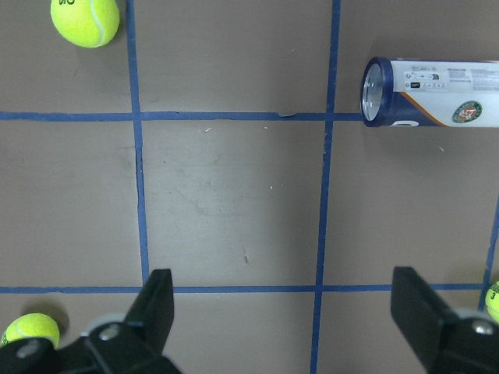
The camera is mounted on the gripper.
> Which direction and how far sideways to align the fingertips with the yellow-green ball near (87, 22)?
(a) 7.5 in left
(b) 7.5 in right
(a)
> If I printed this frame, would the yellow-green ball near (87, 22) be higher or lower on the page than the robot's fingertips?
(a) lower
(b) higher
(b)
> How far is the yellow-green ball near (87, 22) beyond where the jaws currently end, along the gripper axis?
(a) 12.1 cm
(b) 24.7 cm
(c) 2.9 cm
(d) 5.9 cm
(b)
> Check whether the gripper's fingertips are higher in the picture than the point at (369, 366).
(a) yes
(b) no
(a)
